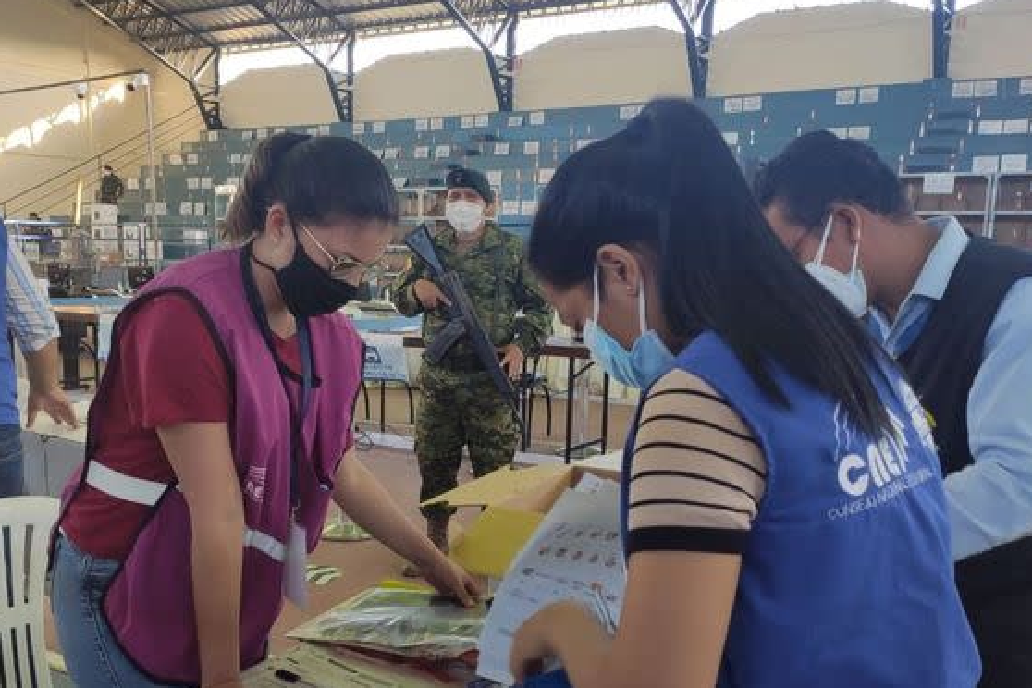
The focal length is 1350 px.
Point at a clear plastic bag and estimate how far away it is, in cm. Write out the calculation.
Pixel: (398, 626)
Edge pixels: (293, 629), (481, 627)
Span in the image = sqrt((481 - 293)**2 + (629 - 627)**2) = 188 px
True span ~ 32.2 cm
Distance from the camera = focal length * true span / span in the image = 1350 * 32.2 / 188 = 231.2 cm
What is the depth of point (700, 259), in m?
1.47
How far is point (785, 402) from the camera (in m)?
1.39
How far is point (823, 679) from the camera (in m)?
1.41
